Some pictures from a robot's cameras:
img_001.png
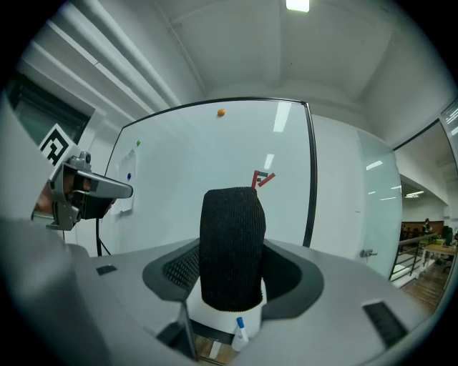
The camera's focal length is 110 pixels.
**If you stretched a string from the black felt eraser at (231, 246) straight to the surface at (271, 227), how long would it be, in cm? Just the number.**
20.5

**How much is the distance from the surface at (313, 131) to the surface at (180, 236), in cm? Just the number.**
53.6

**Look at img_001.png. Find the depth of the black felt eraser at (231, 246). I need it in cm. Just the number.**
8.5

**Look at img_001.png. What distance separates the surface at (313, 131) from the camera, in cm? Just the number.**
27.5

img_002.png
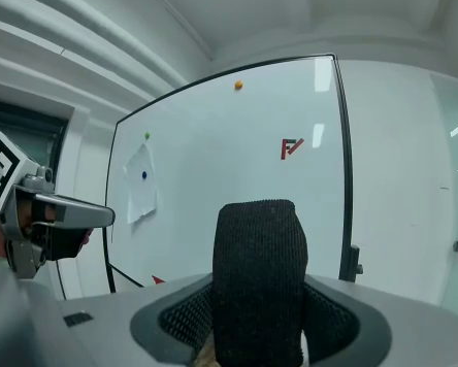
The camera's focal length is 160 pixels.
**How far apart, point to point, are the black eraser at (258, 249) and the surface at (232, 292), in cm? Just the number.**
3.1

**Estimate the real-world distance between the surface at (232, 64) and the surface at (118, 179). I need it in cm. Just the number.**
183.8

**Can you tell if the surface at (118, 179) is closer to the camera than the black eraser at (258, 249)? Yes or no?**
no

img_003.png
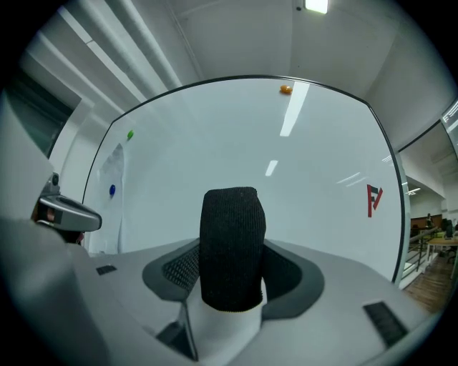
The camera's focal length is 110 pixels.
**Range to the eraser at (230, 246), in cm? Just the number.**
8.5

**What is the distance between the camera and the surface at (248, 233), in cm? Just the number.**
8.8

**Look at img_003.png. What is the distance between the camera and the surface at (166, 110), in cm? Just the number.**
25.3

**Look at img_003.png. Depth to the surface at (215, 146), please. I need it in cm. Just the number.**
18.0

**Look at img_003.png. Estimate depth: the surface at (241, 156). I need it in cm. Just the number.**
16.6

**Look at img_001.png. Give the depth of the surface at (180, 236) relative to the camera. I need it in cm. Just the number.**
30.0

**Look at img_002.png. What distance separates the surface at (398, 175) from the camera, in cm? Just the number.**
67.7

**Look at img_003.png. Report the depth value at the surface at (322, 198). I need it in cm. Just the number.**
12.6

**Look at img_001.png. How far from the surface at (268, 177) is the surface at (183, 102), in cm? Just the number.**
176.5

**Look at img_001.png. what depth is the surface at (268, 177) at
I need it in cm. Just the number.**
28.0

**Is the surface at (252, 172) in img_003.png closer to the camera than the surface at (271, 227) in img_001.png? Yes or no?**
yes

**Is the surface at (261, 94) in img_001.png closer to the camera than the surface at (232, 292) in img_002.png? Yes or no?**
no

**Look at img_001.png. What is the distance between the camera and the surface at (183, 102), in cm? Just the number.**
130.2

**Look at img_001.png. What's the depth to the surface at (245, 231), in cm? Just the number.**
9.0

